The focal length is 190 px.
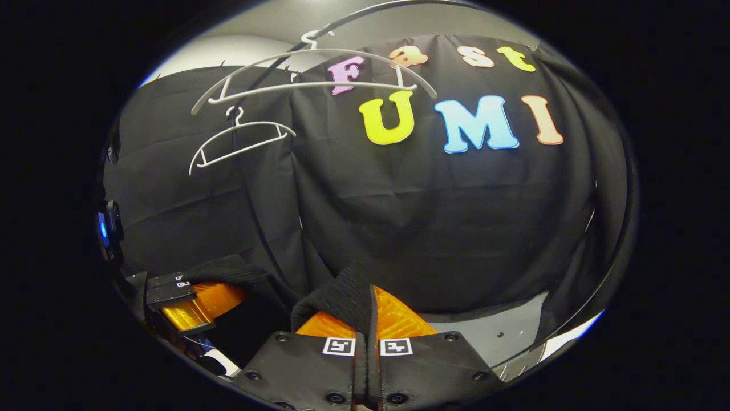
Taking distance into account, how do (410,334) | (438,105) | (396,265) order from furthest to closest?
(396,265), (438,105), (410,334)

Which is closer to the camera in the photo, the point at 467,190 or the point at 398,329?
the point at 398,329

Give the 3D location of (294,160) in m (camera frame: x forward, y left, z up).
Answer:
(1.031, 0.441, 0.342)

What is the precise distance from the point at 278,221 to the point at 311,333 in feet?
3.08

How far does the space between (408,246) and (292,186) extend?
2.424 feet

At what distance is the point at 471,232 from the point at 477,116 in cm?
58.7

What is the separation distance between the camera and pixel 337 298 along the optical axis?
0.10 metres

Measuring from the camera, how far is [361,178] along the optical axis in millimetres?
869

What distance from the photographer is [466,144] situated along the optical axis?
65.7 cm

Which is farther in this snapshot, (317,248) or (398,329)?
(317,248)

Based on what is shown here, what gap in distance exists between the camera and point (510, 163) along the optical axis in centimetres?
58.3

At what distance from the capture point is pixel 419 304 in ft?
2.87

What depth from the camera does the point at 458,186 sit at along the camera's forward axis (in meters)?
0.70

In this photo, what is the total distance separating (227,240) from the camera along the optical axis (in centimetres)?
72.3

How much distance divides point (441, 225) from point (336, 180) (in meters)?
0.57

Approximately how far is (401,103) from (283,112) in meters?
0.79

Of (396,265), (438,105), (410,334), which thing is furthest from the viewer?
(396,265)

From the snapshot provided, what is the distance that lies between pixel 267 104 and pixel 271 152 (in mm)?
424

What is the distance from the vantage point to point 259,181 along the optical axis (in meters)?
0.84

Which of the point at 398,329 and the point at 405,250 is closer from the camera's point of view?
the point at 398,329

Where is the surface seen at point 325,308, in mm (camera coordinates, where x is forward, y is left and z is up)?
(94, 24, -67)

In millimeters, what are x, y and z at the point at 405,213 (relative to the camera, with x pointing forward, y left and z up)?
(809, -178, -18)

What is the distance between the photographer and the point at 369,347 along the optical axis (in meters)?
0.06
